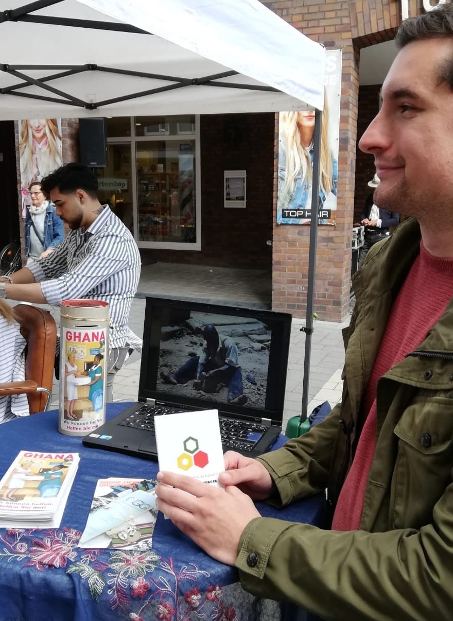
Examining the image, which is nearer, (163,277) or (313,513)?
(313,513)

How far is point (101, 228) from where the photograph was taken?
3305mm

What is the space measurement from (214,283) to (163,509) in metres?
8.59

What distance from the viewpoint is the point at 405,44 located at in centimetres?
109

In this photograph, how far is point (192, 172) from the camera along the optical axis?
37.3 ft

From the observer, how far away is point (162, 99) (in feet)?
12.0

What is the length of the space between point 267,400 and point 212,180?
9871 mm

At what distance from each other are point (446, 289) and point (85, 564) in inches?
36.5

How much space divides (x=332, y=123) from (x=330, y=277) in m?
1.88

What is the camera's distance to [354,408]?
1.30 meters

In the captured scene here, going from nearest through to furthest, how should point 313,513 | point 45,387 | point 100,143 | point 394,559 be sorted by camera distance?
point 394,559
point 313,513
point 45,387
point 100,143

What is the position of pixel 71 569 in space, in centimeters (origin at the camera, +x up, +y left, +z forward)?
(-52, 31, 116)

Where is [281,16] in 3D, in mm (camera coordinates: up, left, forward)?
(3650, -688, 7040)

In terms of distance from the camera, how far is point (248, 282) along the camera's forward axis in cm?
991

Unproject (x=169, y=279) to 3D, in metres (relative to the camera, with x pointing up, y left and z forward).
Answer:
(0.55, 1.00, 10.08)

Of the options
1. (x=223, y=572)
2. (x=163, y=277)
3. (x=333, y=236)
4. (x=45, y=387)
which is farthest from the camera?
(x=163, y=277)

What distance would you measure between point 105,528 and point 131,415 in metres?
0.61

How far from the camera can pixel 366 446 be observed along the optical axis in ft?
4.03

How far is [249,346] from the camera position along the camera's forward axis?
71.5 inches

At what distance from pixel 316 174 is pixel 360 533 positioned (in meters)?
2.60

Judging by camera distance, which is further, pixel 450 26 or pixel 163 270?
pixel 163 270

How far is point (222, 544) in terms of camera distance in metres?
1.17

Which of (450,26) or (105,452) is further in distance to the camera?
(105,452)
